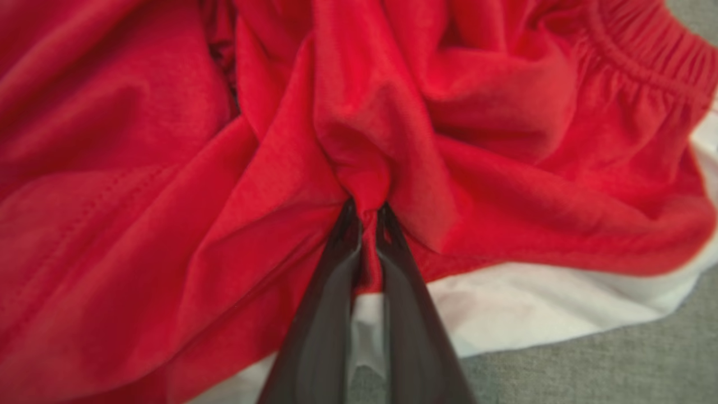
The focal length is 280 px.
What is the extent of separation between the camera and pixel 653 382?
100 millimetres

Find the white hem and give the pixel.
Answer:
(533, 303)
